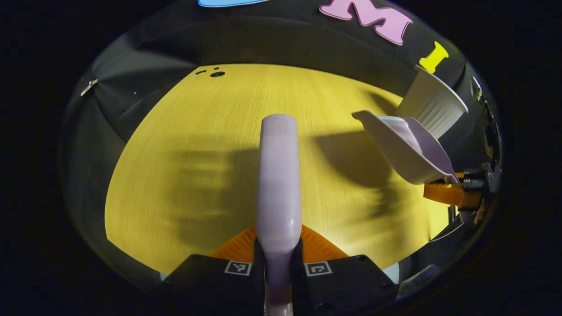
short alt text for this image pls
Two grippers with pale items over a yellow table
The surface at x=395, y=220 is less than 5in from camera, true? (Y/N)
N.
How far does the camera sit from the surface at x=382, y=90 in inches? Reply in plain English.
The surface at x=382, y=90 sits about 19.6in away.
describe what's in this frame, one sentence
A wrist-style fisheye view of a yellow wood-grain tabletop, with a pale rounded handle upright between the near gripper's jaws, a second orange-and-black gripper at right with a pale scoop-like item by a whitish cup, and colourful letters on the dark backdrop.
What's the camera depth reading for the shared yellow tabletop at pixel x=203, y=142 in inches? Reply in plain English.
That's 9.7in.
Which one is farther, camera-wise: the surface at x=199, y=194 or the surface at x=373, y=76? Reply in plain English.
That would be the surface at x=373, y=76.
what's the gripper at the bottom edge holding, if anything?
a pale, rounded handle-like object
